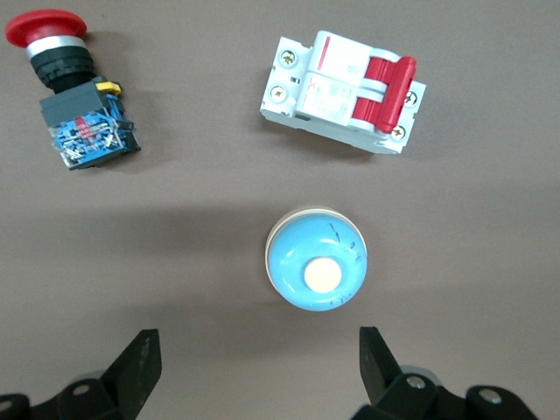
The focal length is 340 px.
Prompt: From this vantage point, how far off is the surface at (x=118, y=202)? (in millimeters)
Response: about 213 mm

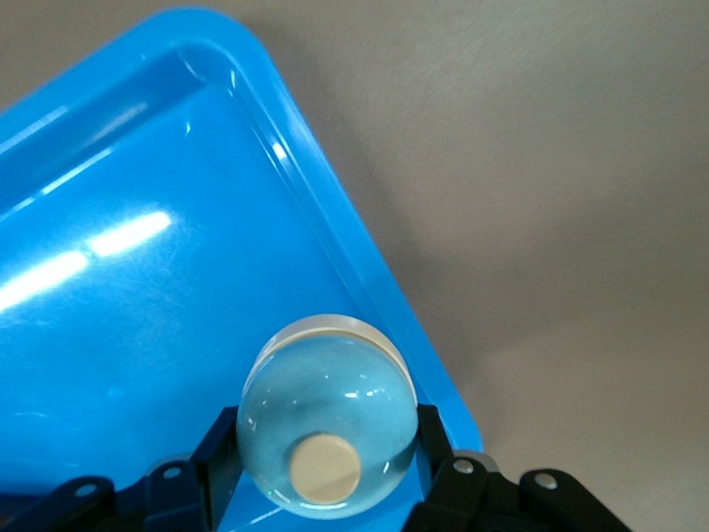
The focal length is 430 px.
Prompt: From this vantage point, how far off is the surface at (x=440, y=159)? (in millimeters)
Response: about 213 mm

